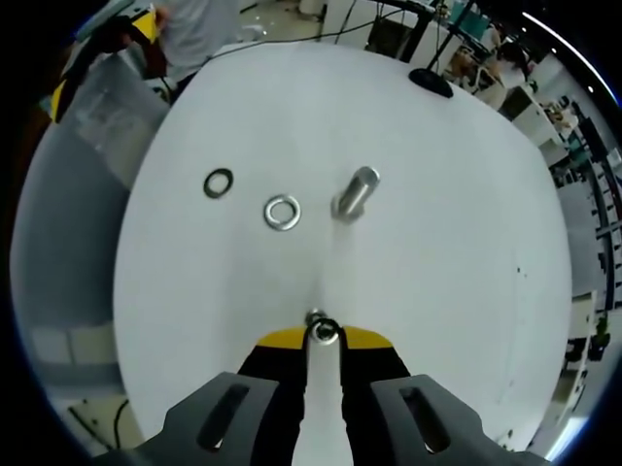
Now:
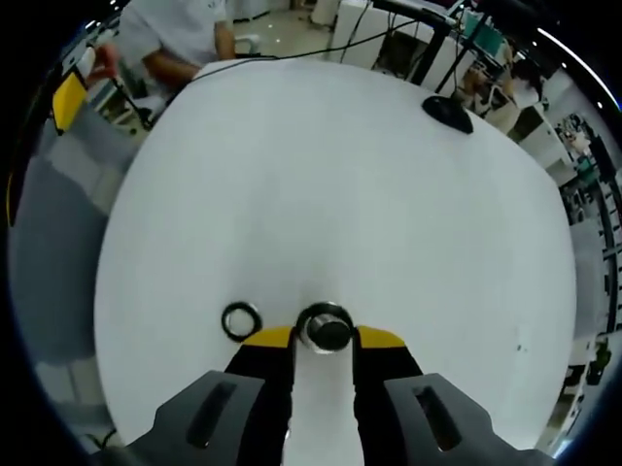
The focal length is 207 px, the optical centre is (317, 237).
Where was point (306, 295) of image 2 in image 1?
[335, 192]
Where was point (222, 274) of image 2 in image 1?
[264, 181]
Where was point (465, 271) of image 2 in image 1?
[456, 189]
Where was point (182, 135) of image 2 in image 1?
[214, 95]
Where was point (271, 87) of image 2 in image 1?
[286, 62]
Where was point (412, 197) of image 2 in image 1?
[405, 134]
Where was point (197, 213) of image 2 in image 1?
[239, 142]
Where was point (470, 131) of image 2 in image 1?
[451, 95]
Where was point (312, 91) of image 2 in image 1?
[319, 65]
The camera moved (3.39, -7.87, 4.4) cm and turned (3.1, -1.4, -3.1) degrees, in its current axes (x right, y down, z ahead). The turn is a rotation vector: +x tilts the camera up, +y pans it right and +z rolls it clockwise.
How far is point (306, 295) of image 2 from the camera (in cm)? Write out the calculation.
Same point in image 1: (335, 192)
Lens distortion: small
With the camera's turn undone = (335, 192) rotated by (-3.1, 1.4, 3.1) degrees = (342, 205)
Disparity in y = 205 - 295 = -90 px
Pixels from centre = 205 - 237 = -32 px
Depth = (focal length * move down - pixels from centre * move ahead) / disparity = (207 * (-7.87) - (-32) * 4.4) / (-90) = (-1629.09 - (-140.8)) / (-90) = -1488.29 / (-90) = 16.5 cm
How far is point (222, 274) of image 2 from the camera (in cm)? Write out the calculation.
Same point in image 1: (264, 181)
Lens distortion: too large to triangulate
Estimated depth ≈ 15.6 cm
